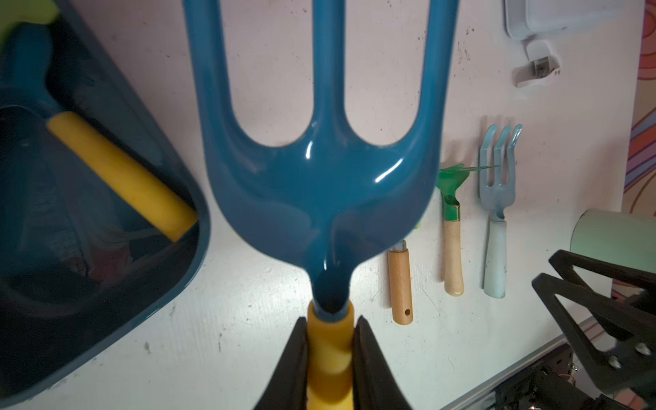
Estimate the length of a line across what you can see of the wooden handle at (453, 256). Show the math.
Real size ≈ 8.8 cm
Opposite edges: (453, 221), (454, 295)
Size in the image = √((454 - 453)² + (295 - 221)²) = 74 px
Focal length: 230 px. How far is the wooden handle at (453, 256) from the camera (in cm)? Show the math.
Depth = focal length · real size / size in the image = 230 · 8.8 / 74 = 27.4 cm
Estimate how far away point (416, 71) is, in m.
0.247
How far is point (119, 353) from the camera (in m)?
0.188
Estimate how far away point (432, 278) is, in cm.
29.8
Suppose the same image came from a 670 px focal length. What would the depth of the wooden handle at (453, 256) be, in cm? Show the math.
Depth = focal length · real size / size in the image = 670 · 8.8 / 74 = 79.7 cm
